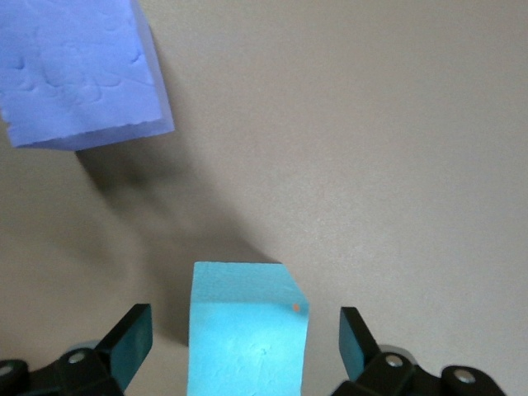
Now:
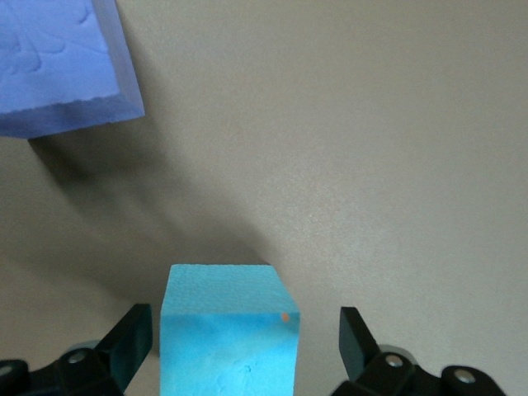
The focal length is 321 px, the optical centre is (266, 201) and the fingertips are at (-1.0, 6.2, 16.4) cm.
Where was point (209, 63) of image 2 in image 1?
[231, 84]
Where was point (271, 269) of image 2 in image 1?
[283, 267]
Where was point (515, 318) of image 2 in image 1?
[510, 317]
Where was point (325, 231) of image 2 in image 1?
[332, 234]
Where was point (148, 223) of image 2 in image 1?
[174, 225]
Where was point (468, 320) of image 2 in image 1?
[465, 319]
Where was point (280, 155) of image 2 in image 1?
[292, 165]
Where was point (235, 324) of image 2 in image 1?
[253, 313]
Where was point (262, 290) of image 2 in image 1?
[276, 285]
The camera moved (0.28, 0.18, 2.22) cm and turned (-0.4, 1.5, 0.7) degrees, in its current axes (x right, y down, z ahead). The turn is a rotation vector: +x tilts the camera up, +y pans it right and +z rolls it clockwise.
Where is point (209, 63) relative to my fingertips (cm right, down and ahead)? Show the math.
In image 1: (231, 84)
Lens distortion: small
With the camera's turn undone = (231, 84) rotated by (0.4, -1.5, -0.7) degrees = (221, 82)
Parallax in y = 82 - 63 = 19 px
Pixels from centre = 82 - 201 = -119 px
Depth = (focal length * move down - pixels from centre * move ahead) / parallax = (321 * 0.18 - (-119) * 2.22) / 19 = (57.78 - (-264.18)) / 19 = 321.96 / 19 = 16.9 cm
Right of the camera = (x - centre x) * depth / focal length = (209 - 266) * 16.9 / 321 = -3.0 cm
Down from the camera = (y - centre y) * depth / focal length = (63 - 201) * 16.9 / 321 = -7.3 cm
Offset = (right, down, depth) - fingertips = (-3.0, -7.3, 16.9) - (-1.0, 6.2, 16.4) = (-2.0, -13.5, 0.5) cm
Between the fingers? no
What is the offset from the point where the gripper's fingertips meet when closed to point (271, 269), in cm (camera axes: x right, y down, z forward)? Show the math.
In image 1: (283, 267)
Lens distortion: small
With the camera's turn undone = (283, 267) rotated by (0.4, -1.5, -0.7) degrees = (275, 264)
Parallax in y = 264 - 269 = -5 px, too small to triangulate
Estimated depth ≈ 18.6 cm
Right of the camera = (x - centre x) * depth / focal length = (271 - 266) * 18.6 / 321 = 0.3 cm
Down from the camera = (y - centre y) * depth / focal length = (269 - 201) * 18.6 / 321 = 3.9 cm
Offset = (right, down, depth) - fingertips = (0.3, 3.9, 18.6) - (-1.0, 6.2, 16.4) = (1.3, -2.3, 2.2) cm
Between the fingers? no
